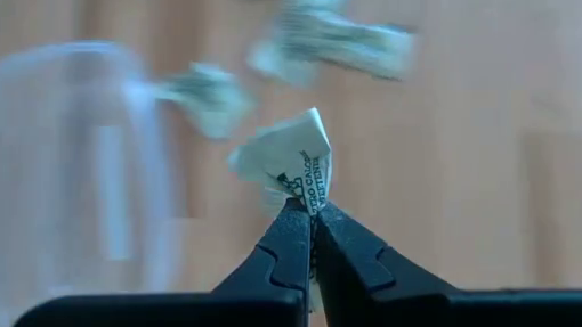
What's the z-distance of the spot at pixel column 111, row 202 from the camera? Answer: 21.6 centimetres.
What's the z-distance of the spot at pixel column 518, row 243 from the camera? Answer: 19.5 centimetres.
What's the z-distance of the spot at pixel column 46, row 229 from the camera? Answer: 21.9 centimetres.
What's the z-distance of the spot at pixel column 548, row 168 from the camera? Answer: 19.7 centimetres.
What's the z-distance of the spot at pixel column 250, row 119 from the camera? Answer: 21.3 centimetres.
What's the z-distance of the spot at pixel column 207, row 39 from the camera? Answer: 22.0 centimetres.
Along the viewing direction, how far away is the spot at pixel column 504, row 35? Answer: Roughly 20.5 centimetres from the viewpoint.
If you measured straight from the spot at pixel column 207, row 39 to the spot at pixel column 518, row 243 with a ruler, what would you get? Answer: Best guess: 20.6 centimetres.
